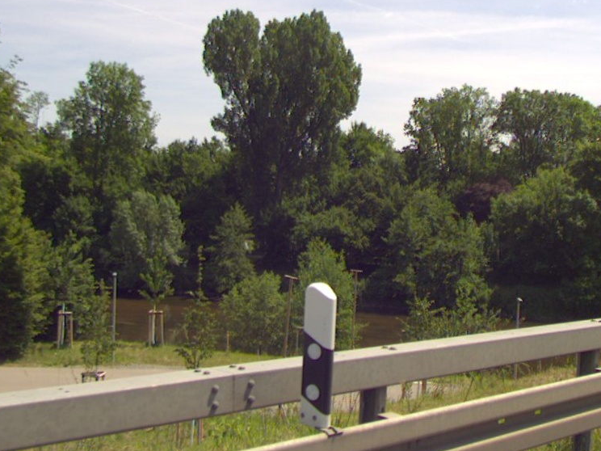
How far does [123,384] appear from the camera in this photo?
32.9 metres

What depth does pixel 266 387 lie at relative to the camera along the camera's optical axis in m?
33.7

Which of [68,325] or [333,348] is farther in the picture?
[333,348]

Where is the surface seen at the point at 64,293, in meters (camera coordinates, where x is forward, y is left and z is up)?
(37.95, 11.23, -3.12)

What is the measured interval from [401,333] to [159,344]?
66.6ft

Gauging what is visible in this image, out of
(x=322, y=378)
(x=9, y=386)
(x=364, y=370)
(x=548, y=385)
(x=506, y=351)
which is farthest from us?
(x=506, y=351)

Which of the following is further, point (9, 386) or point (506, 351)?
point (506, 351)

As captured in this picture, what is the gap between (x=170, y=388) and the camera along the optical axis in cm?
3276

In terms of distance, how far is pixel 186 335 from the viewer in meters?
20.4

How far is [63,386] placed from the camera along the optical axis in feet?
105

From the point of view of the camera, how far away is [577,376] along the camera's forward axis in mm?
18410

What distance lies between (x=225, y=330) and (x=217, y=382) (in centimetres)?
1310

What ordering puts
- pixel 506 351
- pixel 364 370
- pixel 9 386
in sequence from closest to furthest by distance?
pixel 9 386, pixel 364 370, pixel 506 351

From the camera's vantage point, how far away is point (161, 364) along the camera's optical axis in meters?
36.9

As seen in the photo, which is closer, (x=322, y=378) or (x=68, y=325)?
(x=322, y=378)

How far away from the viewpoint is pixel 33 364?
35.3m

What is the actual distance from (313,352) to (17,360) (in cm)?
1690

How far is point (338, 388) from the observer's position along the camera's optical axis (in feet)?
112

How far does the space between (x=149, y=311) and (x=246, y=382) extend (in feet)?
27.5

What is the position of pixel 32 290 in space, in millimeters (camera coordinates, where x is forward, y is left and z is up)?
(36656, 12291, -2895)

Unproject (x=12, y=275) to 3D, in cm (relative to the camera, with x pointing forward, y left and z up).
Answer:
(3535, 1275, -213)

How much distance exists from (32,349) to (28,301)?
108 inches

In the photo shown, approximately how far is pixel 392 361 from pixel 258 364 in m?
6.88
